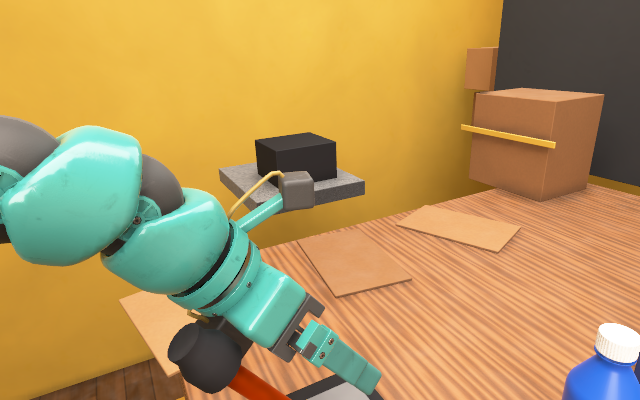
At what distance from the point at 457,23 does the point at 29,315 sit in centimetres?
199.3

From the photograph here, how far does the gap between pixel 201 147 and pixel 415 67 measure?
3.178ft

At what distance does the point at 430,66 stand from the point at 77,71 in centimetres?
135.6

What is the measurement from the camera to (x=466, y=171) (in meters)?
2.12

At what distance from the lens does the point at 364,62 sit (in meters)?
1.66

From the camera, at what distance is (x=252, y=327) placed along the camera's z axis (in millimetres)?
266

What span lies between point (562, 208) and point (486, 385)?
636mm

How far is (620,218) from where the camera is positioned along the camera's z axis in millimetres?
897

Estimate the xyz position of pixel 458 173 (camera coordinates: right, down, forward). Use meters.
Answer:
(0.701, -0.134, 2.094)

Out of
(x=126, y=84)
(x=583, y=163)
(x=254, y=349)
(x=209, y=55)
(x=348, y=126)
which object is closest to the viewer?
(x=254, y=349)

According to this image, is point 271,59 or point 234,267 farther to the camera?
point 271,59

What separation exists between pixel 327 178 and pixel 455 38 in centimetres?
114.3

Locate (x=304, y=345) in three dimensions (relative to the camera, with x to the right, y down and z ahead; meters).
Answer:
(-0.010, 0.097, 0.277)

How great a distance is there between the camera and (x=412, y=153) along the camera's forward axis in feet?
6.29

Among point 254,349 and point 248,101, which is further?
point 248,101

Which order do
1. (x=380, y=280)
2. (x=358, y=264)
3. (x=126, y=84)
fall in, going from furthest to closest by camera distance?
(x=126, y=84), (x=358, y=264), (x=380, y=280)

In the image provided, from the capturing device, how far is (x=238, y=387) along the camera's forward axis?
0.923 ft

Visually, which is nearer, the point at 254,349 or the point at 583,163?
the point at 254,349

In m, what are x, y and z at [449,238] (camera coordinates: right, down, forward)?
(0.259, 0.077, 0.828)

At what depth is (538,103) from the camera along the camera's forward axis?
0.95 m

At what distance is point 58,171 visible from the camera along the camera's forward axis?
20.4 centimetres

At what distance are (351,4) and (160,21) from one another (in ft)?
2.29

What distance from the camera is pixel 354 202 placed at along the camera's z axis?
1.84 metres
